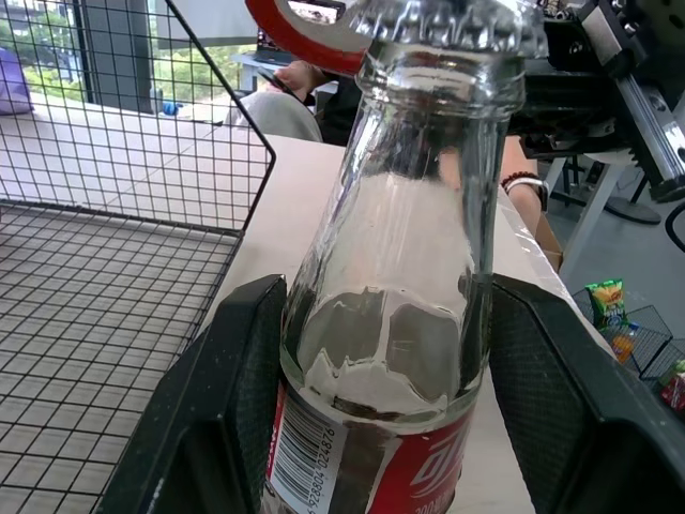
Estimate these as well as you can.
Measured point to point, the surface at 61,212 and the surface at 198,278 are 0.143 m apart.
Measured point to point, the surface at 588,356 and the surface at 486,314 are 0.023 m apart.
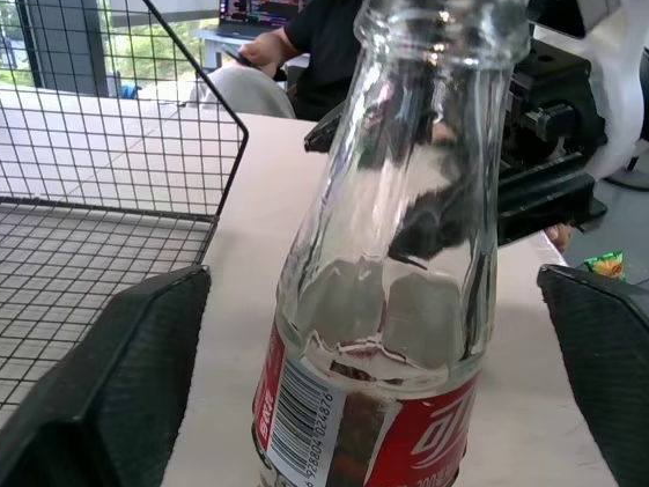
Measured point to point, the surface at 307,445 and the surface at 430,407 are 0.029 m apart.
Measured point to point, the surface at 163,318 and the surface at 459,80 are 0.066 m apart.
